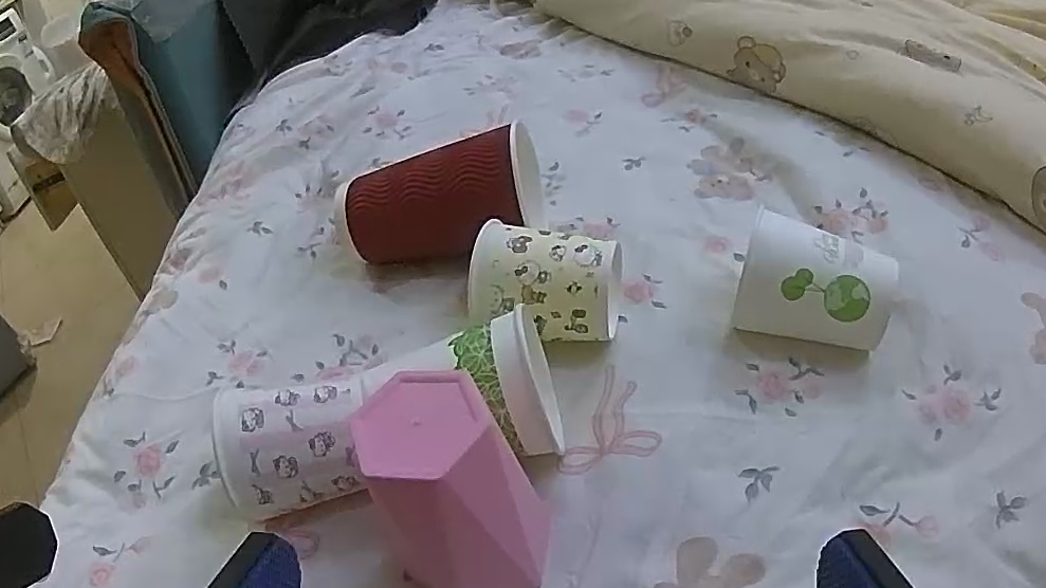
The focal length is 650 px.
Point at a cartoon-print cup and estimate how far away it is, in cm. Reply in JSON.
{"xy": [557, 274], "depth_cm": 32.6}
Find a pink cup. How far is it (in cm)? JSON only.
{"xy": [469, 521], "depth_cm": 21.7}
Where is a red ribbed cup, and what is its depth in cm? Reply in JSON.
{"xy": [422, 206], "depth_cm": 38.7}
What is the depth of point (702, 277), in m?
0.39
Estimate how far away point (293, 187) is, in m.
0.52
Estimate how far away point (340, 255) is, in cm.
45.1
